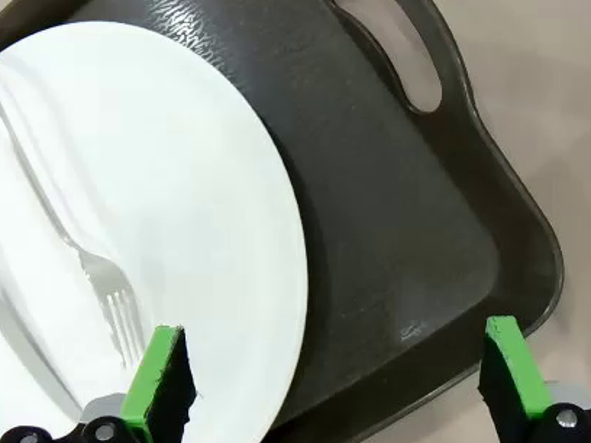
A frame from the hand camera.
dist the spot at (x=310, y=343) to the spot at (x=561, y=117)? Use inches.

6.3 inches

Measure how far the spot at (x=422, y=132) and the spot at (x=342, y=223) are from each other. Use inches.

2.2 inches

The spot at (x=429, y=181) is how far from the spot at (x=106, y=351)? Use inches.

7.1 inches

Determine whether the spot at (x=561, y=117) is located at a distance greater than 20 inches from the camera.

no

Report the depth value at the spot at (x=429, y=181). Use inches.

9.3 inches

